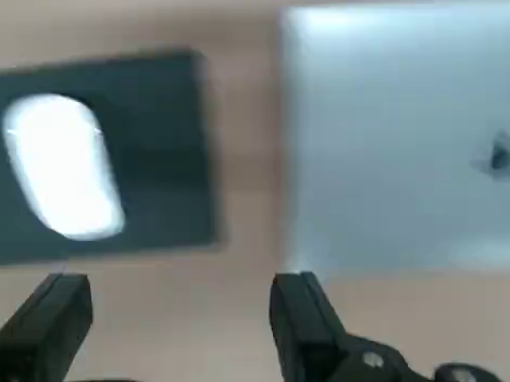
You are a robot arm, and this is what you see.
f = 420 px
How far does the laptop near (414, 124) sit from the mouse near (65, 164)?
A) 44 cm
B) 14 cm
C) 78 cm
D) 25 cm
D
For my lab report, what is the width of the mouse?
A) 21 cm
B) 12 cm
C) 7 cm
C
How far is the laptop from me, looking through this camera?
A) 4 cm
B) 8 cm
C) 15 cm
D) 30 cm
D
